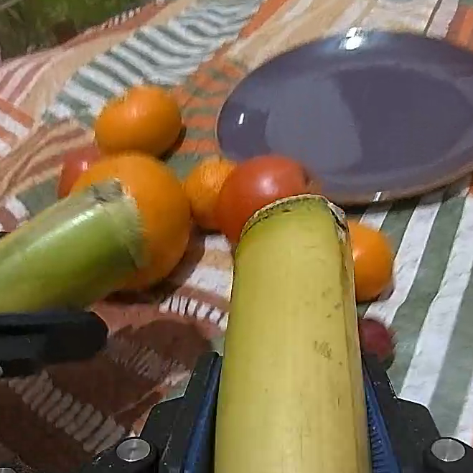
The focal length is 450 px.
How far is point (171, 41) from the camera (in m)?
0.442
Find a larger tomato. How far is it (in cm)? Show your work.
Location: (260, 180)
Opposite edges: (215, 218), (299, 164)
Size in pixels = √((299 - 215)² + (218 - 164)²) = 100 px
Physical size ≈ 4.5 cm
Distance = focal length × physical size / size in pixels = 450 × 4.5 / 100 = 20.2 cm
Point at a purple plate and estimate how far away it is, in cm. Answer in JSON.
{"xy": [387, 115], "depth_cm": 26.4}
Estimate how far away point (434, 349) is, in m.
0.160
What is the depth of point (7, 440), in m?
0.152
